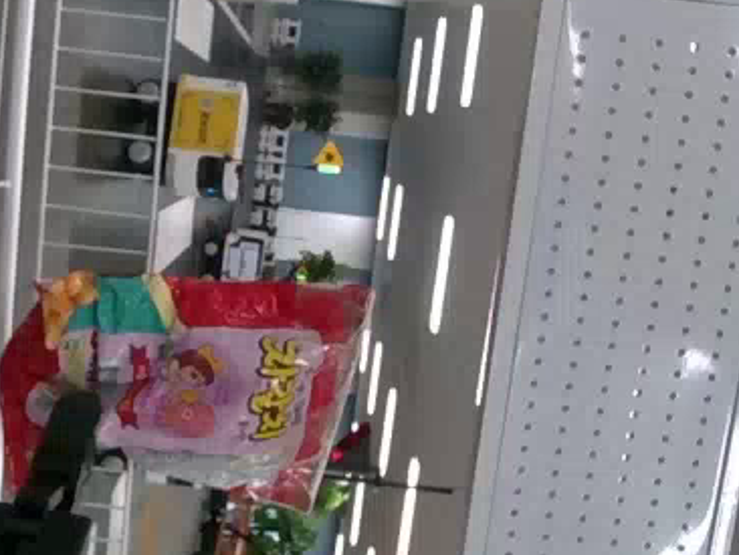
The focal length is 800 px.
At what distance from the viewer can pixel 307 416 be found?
0.504m

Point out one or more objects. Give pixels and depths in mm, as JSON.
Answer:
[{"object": "upright snack bag", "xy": [204, 380], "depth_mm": 469}]

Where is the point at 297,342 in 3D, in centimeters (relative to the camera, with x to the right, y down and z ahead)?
(-4.4, 3.9, 48.5)

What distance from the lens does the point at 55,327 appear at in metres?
0.444

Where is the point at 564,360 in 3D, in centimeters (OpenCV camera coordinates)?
(13.5, 5.7, 57.5)

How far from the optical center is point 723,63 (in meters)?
0.547

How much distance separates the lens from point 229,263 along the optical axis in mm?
8647

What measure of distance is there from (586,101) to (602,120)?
0.017 m

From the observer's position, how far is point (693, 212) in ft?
1.850

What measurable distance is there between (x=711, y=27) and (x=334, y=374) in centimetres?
34.2

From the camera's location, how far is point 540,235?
1.824ft

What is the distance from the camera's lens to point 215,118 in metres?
4.640

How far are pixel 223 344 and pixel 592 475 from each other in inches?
11.51

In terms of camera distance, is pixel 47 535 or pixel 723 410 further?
pixel 723 410

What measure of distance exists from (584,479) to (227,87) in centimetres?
436.2

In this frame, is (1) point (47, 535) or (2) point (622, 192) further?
(2) point (622, 192)

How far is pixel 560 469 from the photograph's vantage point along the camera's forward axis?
590mm
